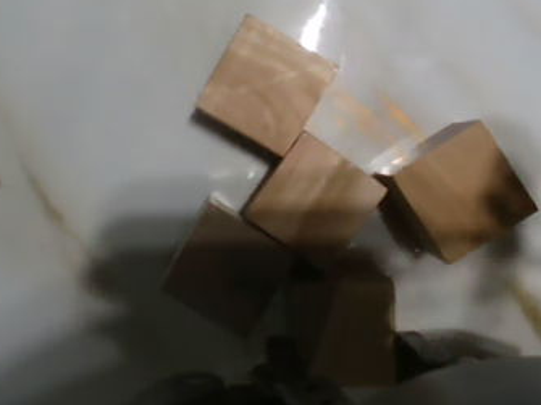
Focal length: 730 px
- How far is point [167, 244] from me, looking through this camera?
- 23.3 cm
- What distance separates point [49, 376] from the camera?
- 23.4 cm
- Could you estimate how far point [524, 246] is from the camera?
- 23.9 cm
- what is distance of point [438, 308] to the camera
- 23.9 cm
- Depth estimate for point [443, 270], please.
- 23.8 cm
